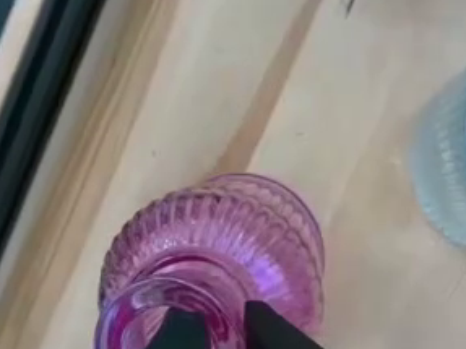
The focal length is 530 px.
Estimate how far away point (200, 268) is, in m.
0.114
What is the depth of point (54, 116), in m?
0.259
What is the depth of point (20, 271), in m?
0.272
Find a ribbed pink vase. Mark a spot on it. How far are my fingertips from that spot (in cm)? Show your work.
Where the fingertips would meet: at (230, 326), depth ≈ 11.0 cm
Ribbed pink vase: at (220, 247), depth ≈ 12.0 cm
Forward = object depth - fingertip depth = 12.0 - 11.0 = 1.0 cm
Right of the fingertips ≈ -0.1 cm
Down from the fingertips ≈ -1.6 cm
Straight-line distance = √(forward² + right² + down²) = √(1.0² + (-0.1)² + (-1.6)²) = 1.9 cm
